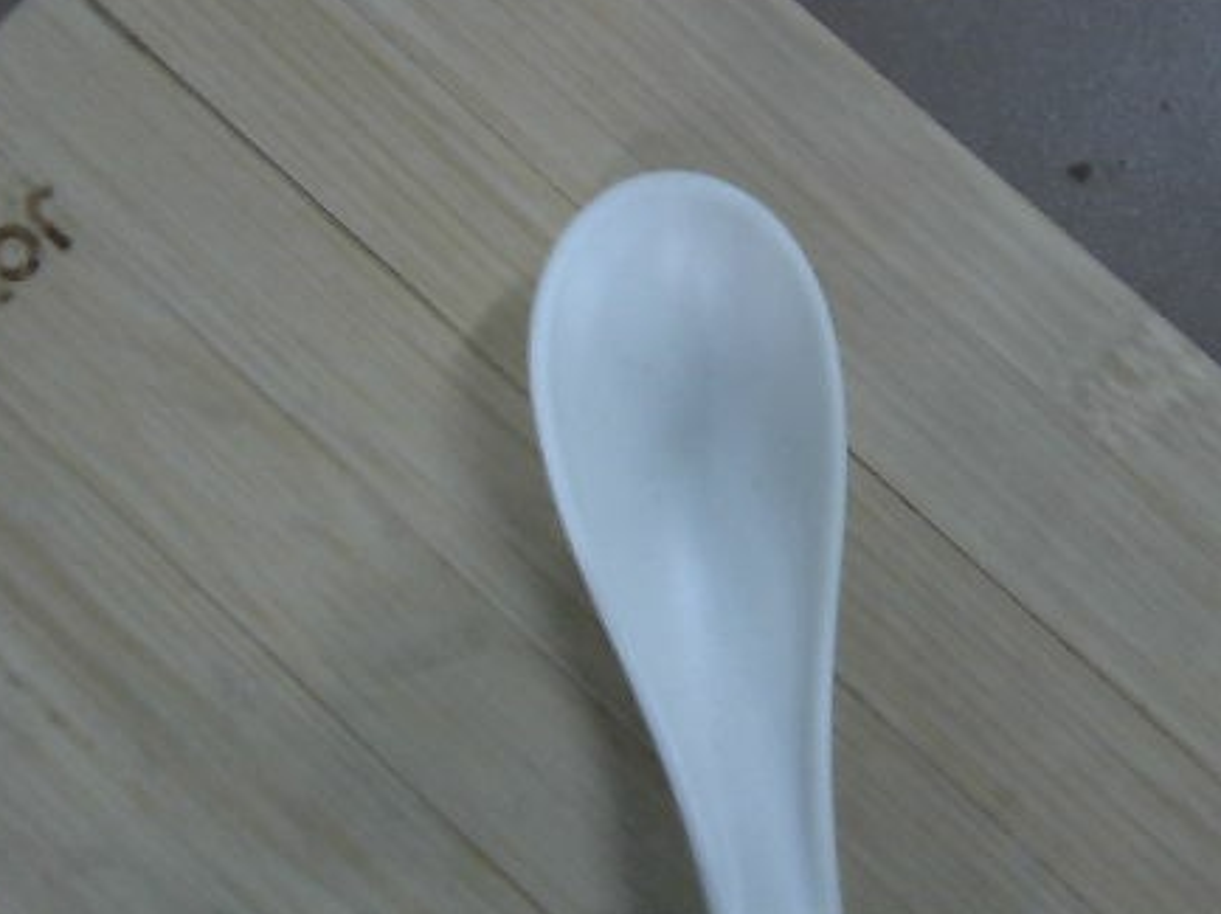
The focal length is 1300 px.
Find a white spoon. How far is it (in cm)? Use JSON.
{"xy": [679, 344], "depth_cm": 15.7}
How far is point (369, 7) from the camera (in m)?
0.172
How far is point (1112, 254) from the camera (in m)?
0.188
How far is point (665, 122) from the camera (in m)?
0.172
